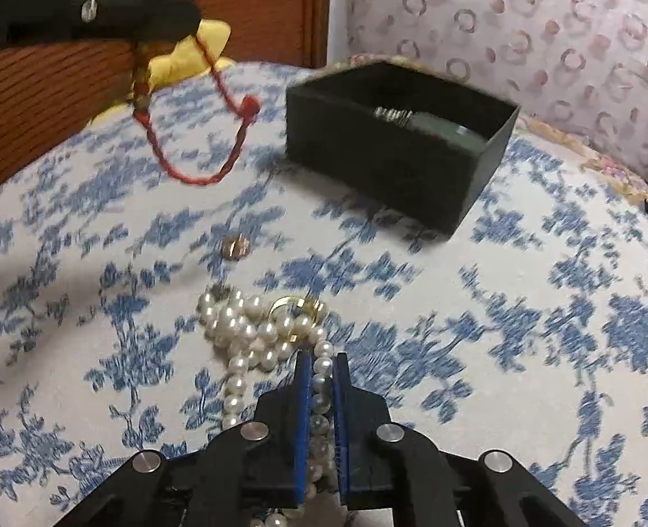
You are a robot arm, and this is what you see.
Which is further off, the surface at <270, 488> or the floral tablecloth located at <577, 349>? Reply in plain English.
The floral tablecloth located at <577, 349> is deeper.
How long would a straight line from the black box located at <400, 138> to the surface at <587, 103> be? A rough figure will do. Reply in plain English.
They're about 2.04 metres apart.
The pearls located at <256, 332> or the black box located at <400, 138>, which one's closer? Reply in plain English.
The pearls is in front.
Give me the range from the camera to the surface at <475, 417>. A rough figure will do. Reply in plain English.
It's 0.12 metres away.
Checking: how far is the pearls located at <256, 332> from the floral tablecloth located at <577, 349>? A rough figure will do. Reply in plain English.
Just about 0.16 metres.
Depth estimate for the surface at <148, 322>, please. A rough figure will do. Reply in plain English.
It's about 0.15 metres away.
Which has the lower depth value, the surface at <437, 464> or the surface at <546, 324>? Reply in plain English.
The surface at <437, 464>, it seems.
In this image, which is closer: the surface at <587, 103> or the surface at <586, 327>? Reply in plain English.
The surface at <586, 327> is closer.
